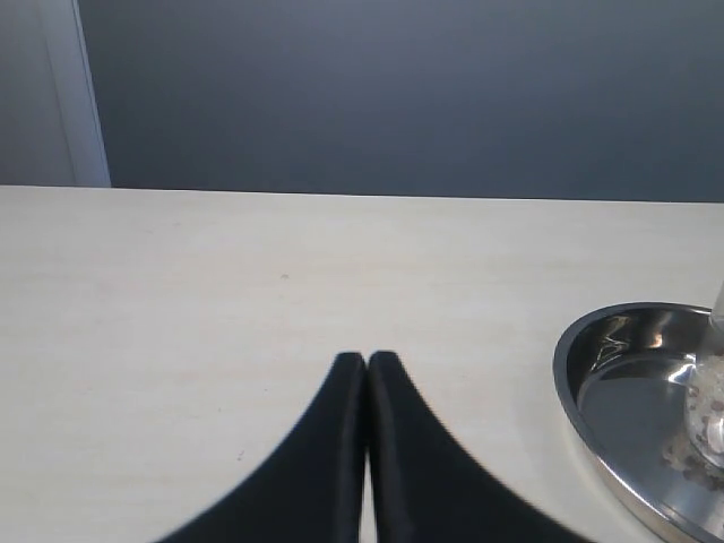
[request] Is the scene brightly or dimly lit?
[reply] Fairly bright, soft light
[request] Checking: how far is the spot at pixel <457, 304> from my camera right now? Report lengths in centimetres. Number only.
[reply] 49.0
[request] What is the distance between the camera and the spot at pixel <629, 216>? Report lengths in centimetres. Number only.
[reply] 67.7
[request] Depth to the spot at pixel <335, 87>, please. Report lengths in centimetres. Number only.
[reply] 90.7
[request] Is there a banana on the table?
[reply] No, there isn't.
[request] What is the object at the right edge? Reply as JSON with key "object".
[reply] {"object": "shiny round metal dish"}
[request] Which sits in front relative to the camera, the spot at pixel <601, 170> or the steel dish at <611, 320>?
[reply] steel dish at <611, 320>
